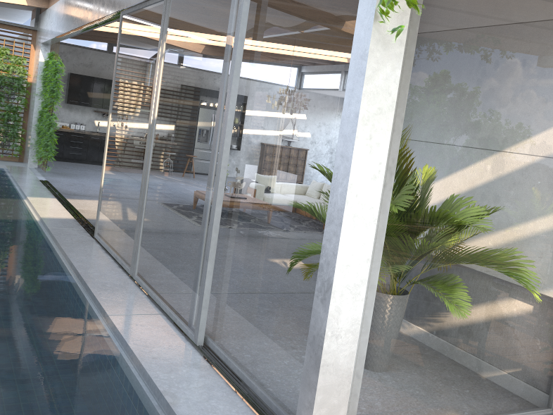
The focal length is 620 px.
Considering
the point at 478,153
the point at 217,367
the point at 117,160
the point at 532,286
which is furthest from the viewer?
the point at 117,160

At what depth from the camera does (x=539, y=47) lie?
11.4 ft

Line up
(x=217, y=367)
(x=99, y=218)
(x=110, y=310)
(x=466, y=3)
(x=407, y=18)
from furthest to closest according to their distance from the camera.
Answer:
(x=99, y=218) → (x=110, y=310) → (x=217, y=367) → (x=466, y=3) → (x=407, y=18)

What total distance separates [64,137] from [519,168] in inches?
575

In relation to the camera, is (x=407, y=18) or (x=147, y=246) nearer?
(x=407, y=18)

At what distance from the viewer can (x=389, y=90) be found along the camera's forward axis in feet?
9.82

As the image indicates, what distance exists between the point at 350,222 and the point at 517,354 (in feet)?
5.39

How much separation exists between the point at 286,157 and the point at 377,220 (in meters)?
0.85

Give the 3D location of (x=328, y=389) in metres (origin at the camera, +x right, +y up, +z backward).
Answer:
(0.26, -0.91, -3.14)

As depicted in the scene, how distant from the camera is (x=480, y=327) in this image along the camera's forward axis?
3649mm

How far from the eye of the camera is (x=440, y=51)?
317 centimetres

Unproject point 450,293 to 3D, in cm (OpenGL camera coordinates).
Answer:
(98, -48, -349)

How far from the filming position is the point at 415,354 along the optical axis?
3444 mm

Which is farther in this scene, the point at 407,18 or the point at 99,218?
the point at 99,218

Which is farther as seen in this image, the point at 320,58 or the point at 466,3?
the point at 320,58

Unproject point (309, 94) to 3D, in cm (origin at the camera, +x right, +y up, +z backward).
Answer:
(19, 65, -356)

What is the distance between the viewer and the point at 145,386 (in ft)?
12.9

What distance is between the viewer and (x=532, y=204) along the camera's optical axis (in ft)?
12.1

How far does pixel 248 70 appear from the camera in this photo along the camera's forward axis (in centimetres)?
432

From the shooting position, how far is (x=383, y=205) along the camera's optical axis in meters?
3.11

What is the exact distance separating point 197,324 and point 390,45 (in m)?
2.55

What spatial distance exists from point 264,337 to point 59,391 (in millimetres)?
1223

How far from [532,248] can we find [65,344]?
3.18 m
